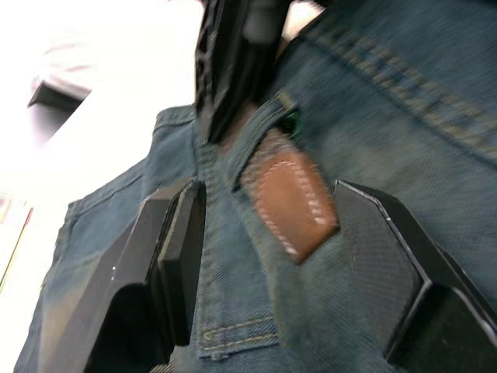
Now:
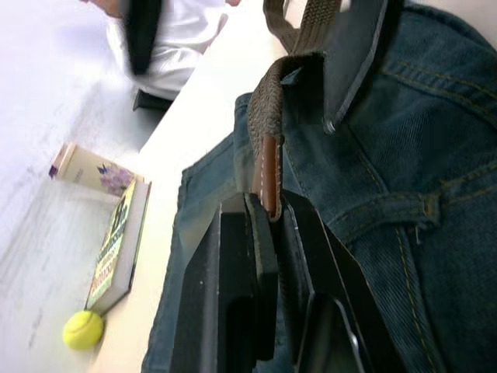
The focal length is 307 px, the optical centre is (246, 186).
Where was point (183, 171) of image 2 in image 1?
[70, 204]
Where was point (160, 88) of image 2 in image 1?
[67, 85]
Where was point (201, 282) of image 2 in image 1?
on the gripper
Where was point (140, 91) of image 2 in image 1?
[42, 84]
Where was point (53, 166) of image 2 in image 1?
out of view
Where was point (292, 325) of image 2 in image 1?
on the gripper
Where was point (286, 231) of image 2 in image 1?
on the gripper
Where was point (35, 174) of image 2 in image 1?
out of view
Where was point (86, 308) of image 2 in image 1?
out of view
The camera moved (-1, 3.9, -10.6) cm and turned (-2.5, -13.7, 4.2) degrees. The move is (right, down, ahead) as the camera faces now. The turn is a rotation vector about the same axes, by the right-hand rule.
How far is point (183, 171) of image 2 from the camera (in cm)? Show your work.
Same point in image 1: (70, 204)
Lens distortion: small
Without the rotation = (70, 204) rotated by (2.5, 13.7, -4.2) degrees = (159, 198)
Disparity in y = 198 - 171 = 27 px
Pixels from centre = 198 - 186 = 12 px
Depth = (focal length · move down - pixels from centre · move ahead) / disparity = (307 · 3.9 - 12 · (-10.6)) / 27 = (1197.3 - (-127.2)) / 27 = 1324.5 / 27 = 49.1 cm
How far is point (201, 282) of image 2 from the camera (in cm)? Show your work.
Same point in image 1: it moves with the camera, so can't triangulate
Estimated depth ≈ 6.2 cm
